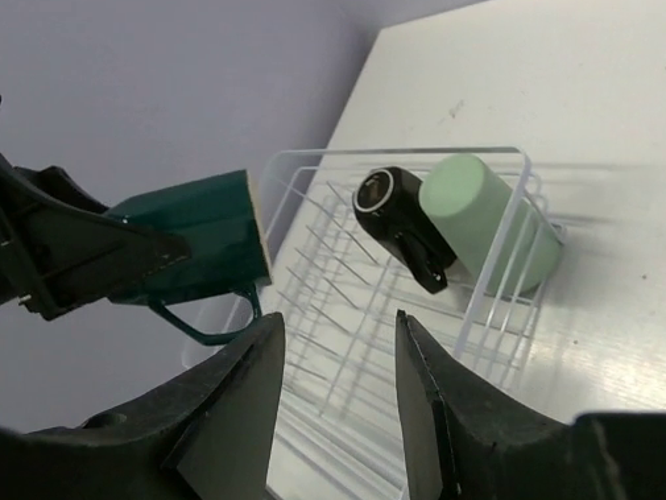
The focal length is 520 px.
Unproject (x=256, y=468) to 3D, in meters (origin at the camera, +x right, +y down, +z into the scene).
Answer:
(-0.017, 0.048, 0.112)

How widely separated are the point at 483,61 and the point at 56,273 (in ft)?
1.836

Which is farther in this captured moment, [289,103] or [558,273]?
[289,103]

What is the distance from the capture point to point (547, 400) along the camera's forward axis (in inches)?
16.67

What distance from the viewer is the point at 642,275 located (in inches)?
16.06

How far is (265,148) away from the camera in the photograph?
2.702 ft

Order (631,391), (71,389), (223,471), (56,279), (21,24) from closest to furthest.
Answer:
(223,471) → (56,279) → (631,391) → (21,24) → (71,389)

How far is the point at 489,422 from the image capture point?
0.071m

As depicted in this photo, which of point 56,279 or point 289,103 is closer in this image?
point 56,279

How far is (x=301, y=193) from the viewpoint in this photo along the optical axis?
86.2cm

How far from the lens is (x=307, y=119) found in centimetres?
86.5

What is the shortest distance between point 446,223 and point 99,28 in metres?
0.528

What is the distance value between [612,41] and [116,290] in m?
0.524

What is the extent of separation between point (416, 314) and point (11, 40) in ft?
1.838

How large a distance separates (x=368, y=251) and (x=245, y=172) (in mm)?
349

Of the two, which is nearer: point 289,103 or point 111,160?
point 111,160

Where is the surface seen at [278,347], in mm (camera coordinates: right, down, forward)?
(-15, 27, 142)

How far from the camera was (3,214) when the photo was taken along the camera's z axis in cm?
29.3

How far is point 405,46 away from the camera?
31.43 inches

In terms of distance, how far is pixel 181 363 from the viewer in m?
0.788

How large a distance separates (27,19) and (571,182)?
25.02 inches

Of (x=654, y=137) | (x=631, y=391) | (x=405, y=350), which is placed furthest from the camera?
(x=654, y=137)

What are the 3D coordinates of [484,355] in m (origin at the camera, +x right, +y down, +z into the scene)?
(0.145, 0.101, 0.485)
